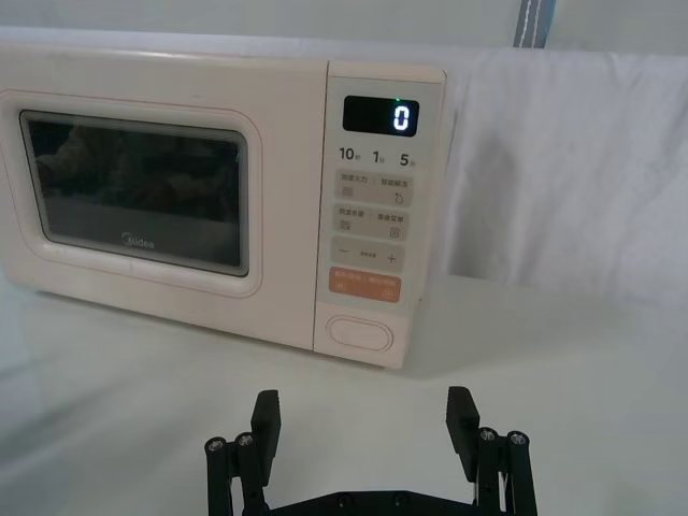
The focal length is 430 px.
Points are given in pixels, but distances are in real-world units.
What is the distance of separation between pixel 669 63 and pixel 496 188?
246mm

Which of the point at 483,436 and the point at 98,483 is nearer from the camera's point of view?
the point at 483,436

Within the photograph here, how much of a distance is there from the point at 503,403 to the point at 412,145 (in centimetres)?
22.7

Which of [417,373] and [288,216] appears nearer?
[288,216]

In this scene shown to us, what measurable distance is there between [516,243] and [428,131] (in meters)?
0.408

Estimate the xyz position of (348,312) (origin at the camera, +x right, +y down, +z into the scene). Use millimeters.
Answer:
(5, 43, 354)

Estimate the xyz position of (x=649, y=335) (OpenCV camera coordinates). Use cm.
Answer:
(35.0, 8.6, 47.8)

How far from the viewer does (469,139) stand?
0.602 m

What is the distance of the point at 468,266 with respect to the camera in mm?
668

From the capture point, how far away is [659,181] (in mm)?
560

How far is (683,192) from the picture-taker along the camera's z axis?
55.8cm

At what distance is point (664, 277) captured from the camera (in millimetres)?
597

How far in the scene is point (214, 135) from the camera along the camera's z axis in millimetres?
332

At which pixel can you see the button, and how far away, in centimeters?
(362, 331), 35.7 centimeters

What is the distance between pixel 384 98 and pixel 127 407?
0.968 ft

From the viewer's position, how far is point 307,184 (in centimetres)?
32.4

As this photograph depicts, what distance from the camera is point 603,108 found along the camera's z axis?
1.803 ft

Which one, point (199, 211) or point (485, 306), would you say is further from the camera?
point (485, 306)
